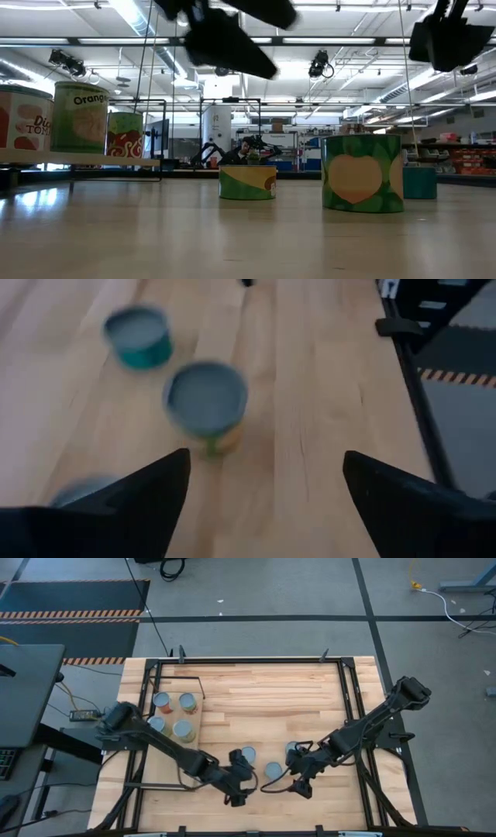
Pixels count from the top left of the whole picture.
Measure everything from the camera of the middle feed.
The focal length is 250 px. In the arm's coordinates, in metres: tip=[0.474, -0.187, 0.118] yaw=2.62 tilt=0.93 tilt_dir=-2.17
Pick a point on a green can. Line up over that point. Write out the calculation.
Green can: pixel (207, 399)
Going straight down, the gripper lands at: (248, 519)
Gap right in the picture ≈ -0.037 m
Gap up in the picture ≈ 0.077 m
Picture right, in the arm's axes = (cos(yaw), sin(yaw)) = (cos(2.62), sin(2.62)) = (-0.867, 0.498)
Picture up, in the arm's axes = (-sin(yaw), cos(yaw)) = (-0.498, -0.867)
Move = gap right × picture right + gap up × picture up = -0.037 × (-0.867, 0.498) + 0.077 × (-0.498, -0.867) = (-0.006, -0.085) m
New position = tip + move = (0.474, -0.187) + (-0.006, -0.085) = (0.468, -0.272) m
Length of the move = √((-0.006)² + (-0.085)²) = 0.085 m
Already lined up (within 0.02 m)? 0.085 ≥ 0.02, so no
